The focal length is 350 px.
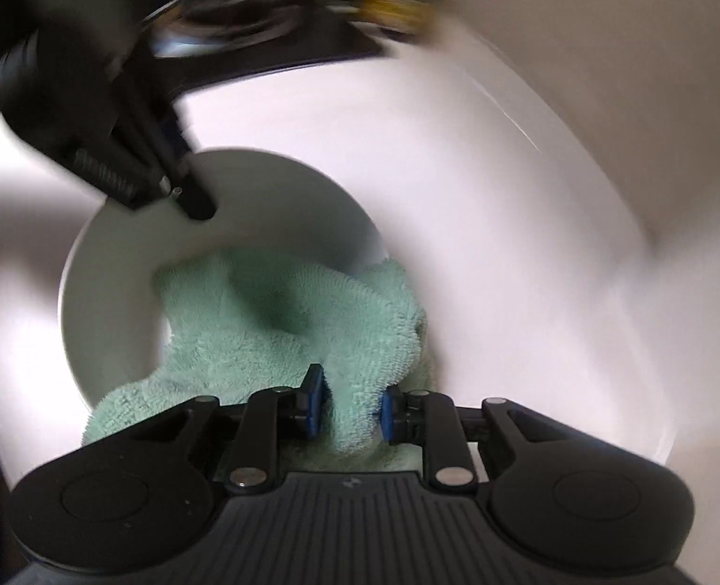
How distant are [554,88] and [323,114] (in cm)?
29.3

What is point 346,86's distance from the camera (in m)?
0.329

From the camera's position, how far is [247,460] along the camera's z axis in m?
0.060

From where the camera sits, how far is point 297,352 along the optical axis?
148mm

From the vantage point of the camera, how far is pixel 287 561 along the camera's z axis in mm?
36

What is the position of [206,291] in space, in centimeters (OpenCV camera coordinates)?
(-7.9, -0.1, 16.9)

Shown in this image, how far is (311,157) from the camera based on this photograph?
0.281 metres

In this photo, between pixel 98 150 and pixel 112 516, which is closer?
pixel 112 516

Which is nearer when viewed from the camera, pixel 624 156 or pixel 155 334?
pixel 155 334

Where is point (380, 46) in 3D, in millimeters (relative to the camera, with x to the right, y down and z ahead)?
(29, -317, 374)

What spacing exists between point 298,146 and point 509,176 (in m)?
0.224

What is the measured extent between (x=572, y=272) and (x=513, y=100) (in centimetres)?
24.2

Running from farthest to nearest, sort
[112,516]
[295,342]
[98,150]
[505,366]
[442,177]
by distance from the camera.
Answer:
[442,177] → [505,366] → [295,342] → [98,150] → [112,516]

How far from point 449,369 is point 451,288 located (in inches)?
2.53

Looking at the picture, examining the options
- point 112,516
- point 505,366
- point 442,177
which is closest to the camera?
point 112,516

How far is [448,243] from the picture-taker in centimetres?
28.6

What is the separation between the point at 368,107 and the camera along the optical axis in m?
0.324

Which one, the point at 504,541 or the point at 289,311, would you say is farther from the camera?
the point at 289,311

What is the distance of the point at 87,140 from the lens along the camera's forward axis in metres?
0.071

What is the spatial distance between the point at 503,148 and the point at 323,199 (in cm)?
29.2

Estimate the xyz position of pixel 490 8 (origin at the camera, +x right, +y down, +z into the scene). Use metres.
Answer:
(0.181, -0.384, 0.338)

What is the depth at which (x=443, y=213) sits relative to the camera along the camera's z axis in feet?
0.975

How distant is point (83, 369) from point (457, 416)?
0.150 m
